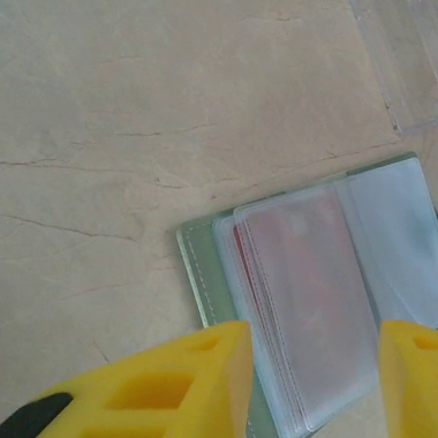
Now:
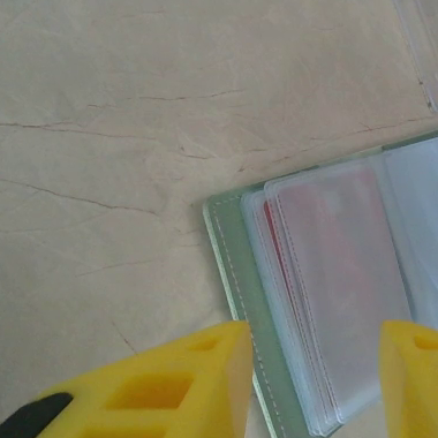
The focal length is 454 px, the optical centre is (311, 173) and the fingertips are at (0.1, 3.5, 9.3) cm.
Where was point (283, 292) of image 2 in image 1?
[252, 309]
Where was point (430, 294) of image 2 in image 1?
[395, 309]
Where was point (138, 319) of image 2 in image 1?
[118, 338]
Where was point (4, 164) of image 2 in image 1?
out of view
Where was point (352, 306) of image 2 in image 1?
[319, 320]
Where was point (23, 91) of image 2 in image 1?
[11, 132]
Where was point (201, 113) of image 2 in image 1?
[175, 146]
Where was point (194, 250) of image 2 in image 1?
[169, 272]
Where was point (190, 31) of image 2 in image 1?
[164, 73]
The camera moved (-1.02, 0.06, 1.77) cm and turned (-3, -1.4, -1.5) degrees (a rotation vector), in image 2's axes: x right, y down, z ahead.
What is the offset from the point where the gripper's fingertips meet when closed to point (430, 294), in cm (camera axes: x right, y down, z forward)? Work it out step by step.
In image 1: (395, 309)
Lens distortion: small
Corrected for the turn = (395, 309) rotated by (3, 1.4, 1.5) degrees = (402, 286)
Parallax in x = 402 - 430 = -28 px
Pixels from centre = 402 - 311 = 91 px
Depth = (focal length * move right - pixels from centre * move ahead) / parallax = (454 * (-1.02) - 91 * 1.77) / (-28) = (-463.08 - 161.07) / (-28) = -624.15 / (-28) = 22.3 cm
Right of the camera = (x - centre x) * depth / focal length = (430 - 311) * 22.3 / 454 = 5.8 cm
Down from the camera = (y - centre y) * depth / focal length = (294 - 173) * 22.3 / 454 = 5.9 cm
From the fingertips = (right, down, depth) - fingertips = (5.8, 5.9, 22.3) - (0.1, 3.5, 9.3) = (5.7, 2.4, 13.0) cm
Would closing now pinch that exact spot? no
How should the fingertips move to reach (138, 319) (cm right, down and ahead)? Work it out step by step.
In image 1: (118, 338)
Lens distortion: small
Corrected for the turn = (118, 338) rotated by (3, 1.4, 1.5) degrees = (130, 305)
Parallax in y = 305 - 319 = -14 px
Pixels from centre = 305 - 173 = 132 px
Depth = (focal length * move down - pixels from centre * move ahead) / parallax = (454 * 0.06 - 132 * 1.77) / (-14) = (27.24 - 233.64) / (-14) = -206.4 / (-14) = 14.7 cm
Right of the camera = (x - centre x) * depth / focal length = (138 - 311) * 14.7 / 454 = -5.6 cm
Down from the camera = (y - centre y) * depth / focal length = (319 - 173) * 14.7 / 454 = 4.7 cm
From the fingertips = (right, down, depth) - fingertips = (-5.6, 4.7, 14.7) - (0.1, 3.5, 9.3) = (-5.7, 1.2, 5.4) cm
Would closing now pinch that exact spot? no
